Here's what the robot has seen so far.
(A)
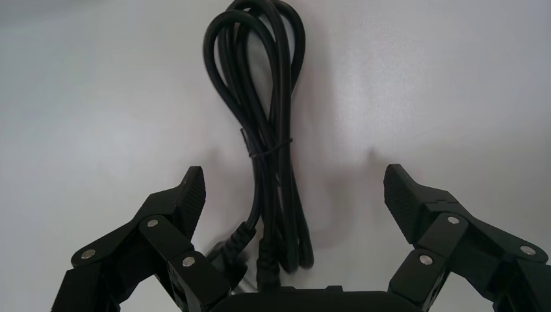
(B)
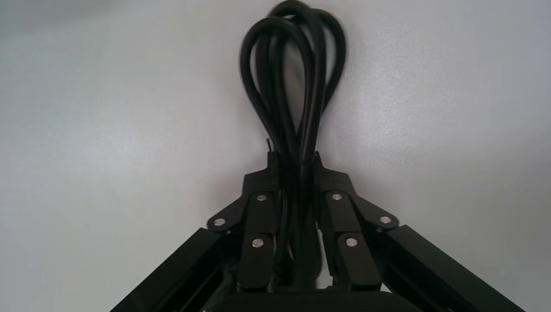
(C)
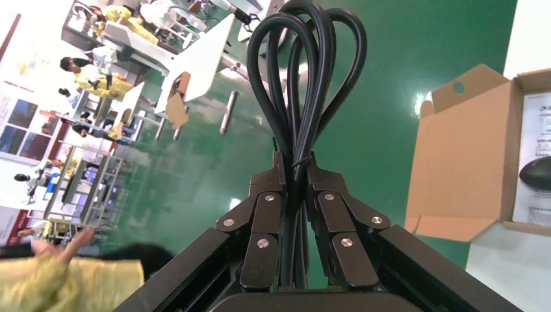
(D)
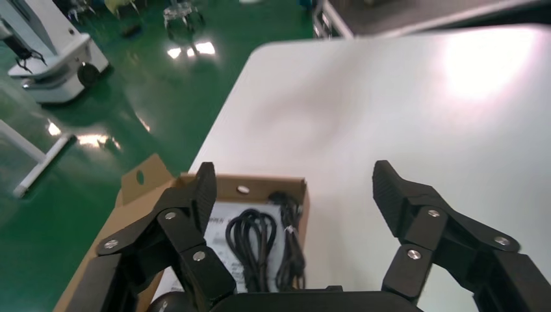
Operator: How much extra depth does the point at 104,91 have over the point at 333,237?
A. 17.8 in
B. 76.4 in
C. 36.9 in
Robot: B.
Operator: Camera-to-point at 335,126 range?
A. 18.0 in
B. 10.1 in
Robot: A.
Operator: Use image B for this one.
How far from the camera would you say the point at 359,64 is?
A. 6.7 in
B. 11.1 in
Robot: A.
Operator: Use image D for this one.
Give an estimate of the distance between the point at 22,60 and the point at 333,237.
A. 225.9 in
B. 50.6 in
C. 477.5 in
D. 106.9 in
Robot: D.
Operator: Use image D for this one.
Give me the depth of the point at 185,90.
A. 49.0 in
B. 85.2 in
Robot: B.
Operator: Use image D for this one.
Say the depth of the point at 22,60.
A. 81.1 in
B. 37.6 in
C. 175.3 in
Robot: A.
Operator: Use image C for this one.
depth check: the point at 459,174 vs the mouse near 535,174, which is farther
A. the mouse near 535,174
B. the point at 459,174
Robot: B.
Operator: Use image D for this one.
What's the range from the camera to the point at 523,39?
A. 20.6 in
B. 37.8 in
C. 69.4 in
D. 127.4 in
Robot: A.
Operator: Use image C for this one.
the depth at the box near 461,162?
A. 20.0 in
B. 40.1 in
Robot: A.
